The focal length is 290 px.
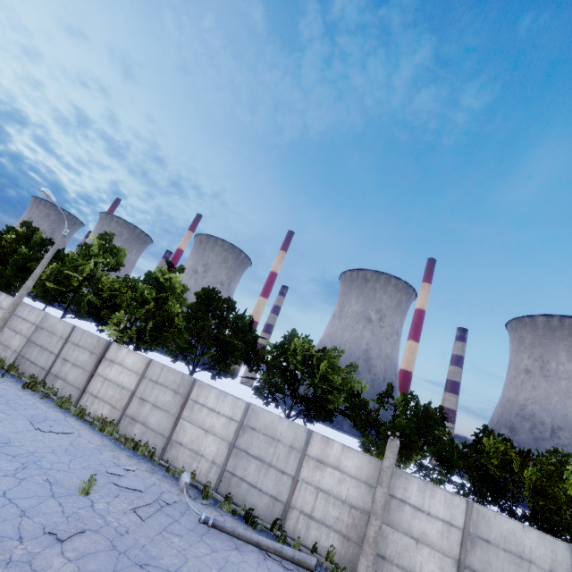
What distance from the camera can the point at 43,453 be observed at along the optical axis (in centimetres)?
985

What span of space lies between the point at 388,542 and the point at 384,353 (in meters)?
71.4

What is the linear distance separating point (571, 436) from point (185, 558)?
84124mm

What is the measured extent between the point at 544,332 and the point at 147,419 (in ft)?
303

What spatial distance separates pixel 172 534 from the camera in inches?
328

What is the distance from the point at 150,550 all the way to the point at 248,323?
46.1ft

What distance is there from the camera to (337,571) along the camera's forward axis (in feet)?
31.4

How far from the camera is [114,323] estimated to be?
22.0 m

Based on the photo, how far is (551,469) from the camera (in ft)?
40.3

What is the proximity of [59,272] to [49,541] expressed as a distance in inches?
864

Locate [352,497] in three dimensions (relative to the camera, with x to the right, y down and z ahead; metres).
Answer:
(2.50, 7.94, 10.75)

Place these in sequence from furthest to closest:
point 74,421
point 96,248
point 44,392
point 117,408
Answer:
point 96,248 → point 44,392 → point 117,408 → point 74,421

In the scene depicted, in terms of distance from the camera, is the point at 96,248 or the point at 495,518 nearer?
the point at 495,518

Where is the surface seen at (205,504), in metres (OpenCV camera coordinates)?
(-3.01, 8.14, 10.66)

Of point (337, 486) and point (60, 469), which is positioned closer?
point (60, 469)

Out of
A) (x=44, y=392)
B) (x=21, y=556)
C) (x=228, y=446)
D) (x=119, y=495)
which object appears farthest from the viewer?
(x=44, y=392)

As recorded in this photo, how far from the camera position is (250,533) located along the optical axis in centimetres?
941

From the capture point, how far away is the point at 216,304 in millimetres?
21031

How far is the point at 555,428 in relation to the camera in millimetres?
61281

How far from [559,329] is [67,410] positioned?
95494mm

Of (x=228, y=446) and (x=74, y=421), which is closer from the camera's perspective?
(x=228, y=446)

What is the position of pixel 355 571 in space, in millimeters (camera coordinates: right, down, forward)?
(2397, 9883, 9898)

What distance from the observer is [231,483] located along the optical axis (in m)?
11.9
